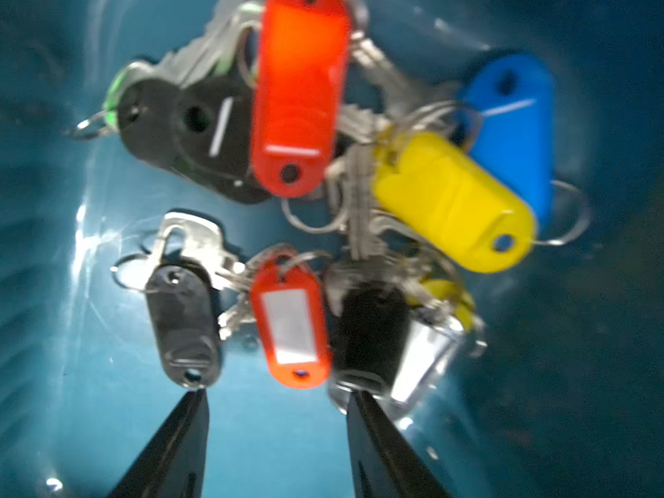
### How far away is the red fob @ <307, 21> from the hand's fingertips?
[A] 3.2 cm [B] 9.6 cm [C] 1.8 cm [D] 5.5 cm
B

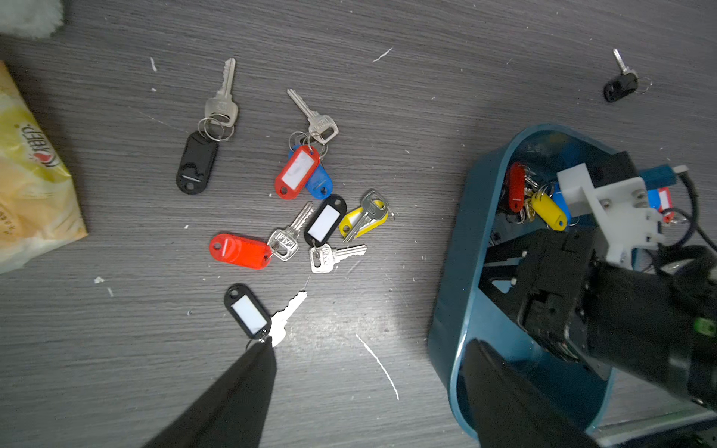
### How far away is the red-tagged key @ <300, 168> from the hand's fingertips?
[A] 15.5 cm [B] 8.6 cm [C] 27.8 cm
A

